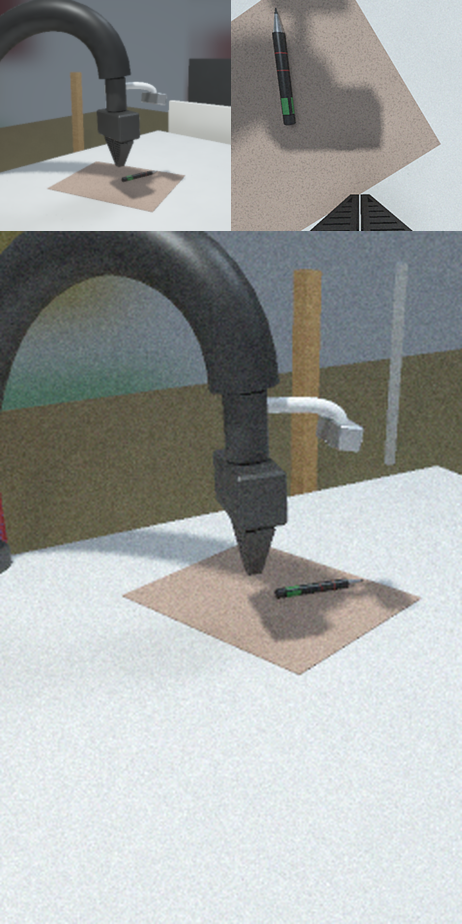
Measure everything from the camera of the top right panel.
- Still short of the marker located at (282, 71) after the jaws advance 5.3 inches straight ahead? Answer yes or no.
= No.
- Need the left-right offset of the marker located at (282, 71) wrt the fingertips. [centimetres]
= left: 7
